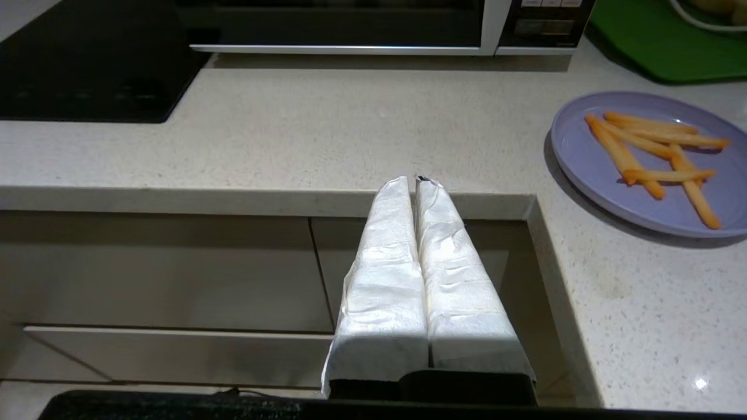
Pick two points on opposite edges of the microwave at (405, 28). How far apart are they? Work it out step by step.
True size ≈ 47.5 cm
Edges: (185, 28), (583, 28)
Size in pixels = 583 - 185 = 398 px
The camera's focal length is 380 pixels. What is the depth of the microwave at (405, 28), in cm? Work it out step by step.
Depth = focal length · true size / size in pixels = 380 · 47.5 / 398 = 45.4 cm
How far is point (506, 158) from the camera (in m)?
0.369
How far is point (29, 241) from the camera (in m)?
0.433
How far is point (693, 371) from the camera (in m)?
0.245
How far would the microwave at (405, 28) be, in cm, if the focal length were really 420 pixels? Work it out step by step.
Depth = focal length · true size / size in pixels = 420 · 47.5 / 398 = 50.1 cm
